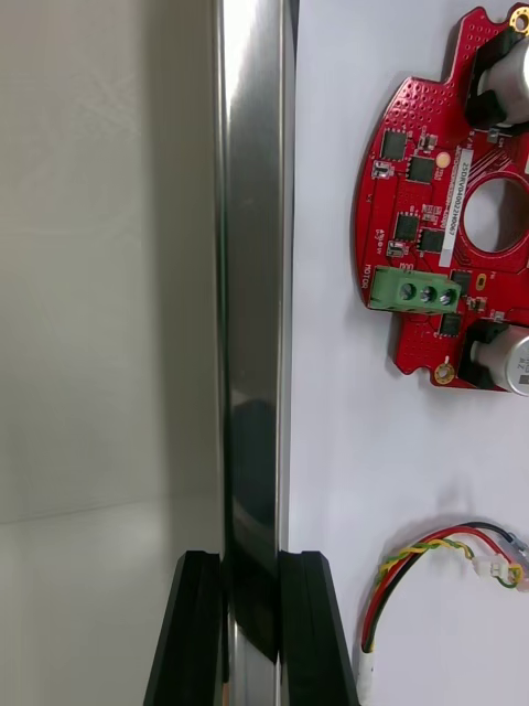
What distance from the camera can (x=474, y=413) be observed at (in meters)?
0.164

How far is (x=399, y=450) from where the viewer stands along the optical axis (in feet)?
0.524

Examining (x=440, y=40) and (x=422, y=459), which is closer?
(x=440, y=40)

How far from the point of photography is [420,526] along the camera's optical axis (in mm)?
171

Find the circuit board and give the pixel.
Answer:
(440, 221)

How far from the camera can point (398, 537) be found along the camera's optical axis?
169mm

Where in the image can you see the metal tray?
(254, 276)

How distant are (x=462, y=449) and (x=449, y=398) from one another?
2.3 centimetres

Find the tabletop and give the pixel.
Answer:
(111,276)

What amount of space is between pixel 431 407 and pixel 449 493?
0.039 meters

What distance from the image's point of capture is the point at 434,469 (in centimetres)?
16.5

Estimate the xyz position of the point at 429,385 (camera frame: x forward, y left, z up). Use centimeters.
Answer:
(15.6, -6.2, -1.2)

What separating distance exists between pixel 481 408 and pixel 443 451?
0.071ft

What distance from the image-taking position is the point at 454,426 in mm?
163

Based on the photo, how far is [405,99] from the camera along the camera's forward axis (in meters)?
0.127

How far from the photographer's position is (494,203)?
146 mm

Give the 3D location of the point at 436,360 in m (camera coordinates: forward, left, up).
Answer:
(0.150, -0.063, -0.003)
